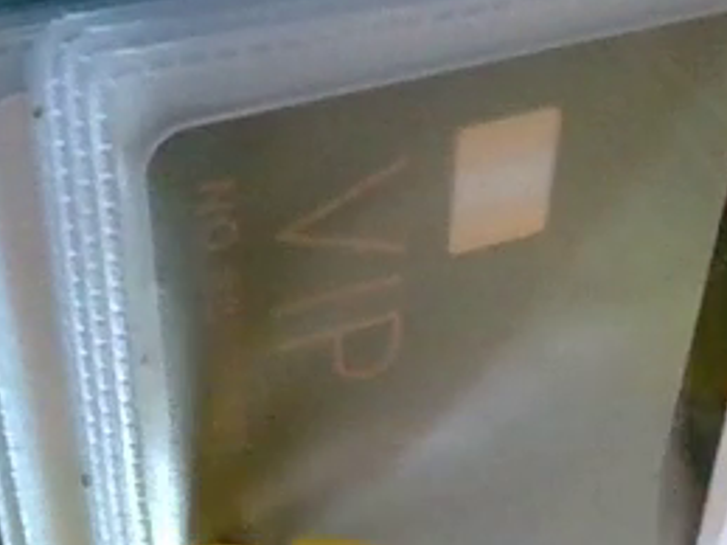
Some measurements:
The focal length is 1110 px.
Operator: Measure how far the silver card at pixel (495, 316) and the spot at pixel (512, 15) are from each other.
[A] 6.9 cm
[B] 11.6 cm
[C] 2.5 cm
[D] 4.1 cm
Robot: C
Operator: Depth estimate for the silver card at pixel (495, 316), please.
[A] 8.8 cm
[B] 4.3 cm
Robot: A
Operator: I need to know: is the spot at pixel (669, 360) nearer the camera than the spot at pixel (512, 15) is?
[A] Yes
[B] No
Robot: B
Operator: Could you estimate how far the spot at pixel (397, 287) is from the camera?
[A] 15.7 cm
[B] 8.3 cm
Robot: B
